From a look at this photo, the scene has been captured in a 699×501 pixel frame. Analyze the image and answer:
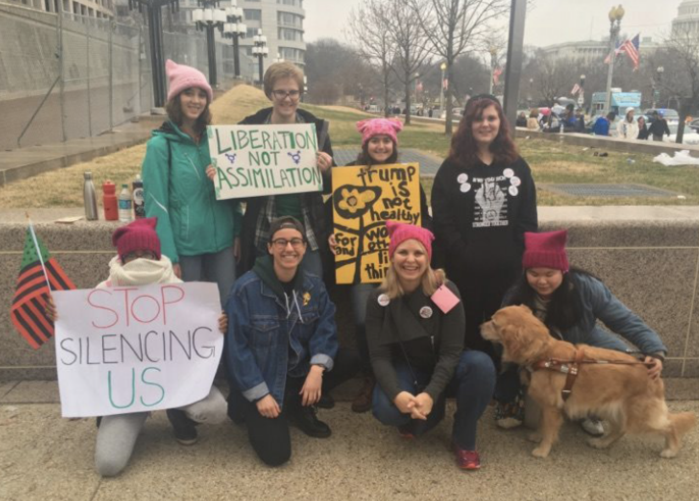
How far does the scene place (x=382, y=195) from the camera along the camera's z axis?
13.0 ft

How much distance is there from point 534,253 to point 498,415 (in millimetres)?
1150

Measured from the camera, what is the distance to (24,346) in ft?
14.0

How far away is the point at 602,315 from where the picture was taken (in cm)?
351

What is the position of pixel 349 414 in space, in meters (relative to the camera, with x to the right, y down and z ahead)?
(0.00, 1.11, 3.96)

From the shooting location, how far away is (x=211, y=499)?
3051 mm

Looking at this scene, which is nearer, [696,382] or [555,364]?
[555,364]

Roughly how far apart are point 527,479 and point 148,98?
2321 centimetres

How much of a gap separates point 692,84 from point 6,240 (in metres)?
37.8

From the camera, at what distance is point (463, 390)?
331 centimetres

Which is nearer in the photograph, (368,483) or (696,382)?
(368,483)

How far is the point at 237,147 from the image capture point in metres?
3.73

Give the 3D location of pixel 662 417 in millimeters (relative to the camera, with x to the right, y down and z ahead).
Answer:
(1743, 930, 3277)

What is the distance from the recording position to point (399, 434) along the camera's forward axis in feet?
12.0

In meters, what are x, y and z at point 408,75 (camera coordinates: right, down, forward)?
(3.83, -11.26, 37.94)

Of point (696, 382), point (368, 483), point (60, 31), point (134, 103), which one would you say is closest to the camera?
point (368, 483)

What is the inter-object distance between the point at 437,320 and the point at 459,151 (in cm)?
111

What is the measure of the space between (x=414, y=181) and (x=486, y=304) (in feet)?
3.10

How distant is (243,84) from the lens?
159ft

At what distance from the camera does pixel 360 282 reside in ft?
13.1

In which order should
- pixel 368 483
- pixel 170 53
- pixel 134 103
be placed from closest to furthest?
pixel 368 483, pixel 134 103, pixel 170 53

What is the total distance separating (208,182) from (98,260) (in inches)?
44.0
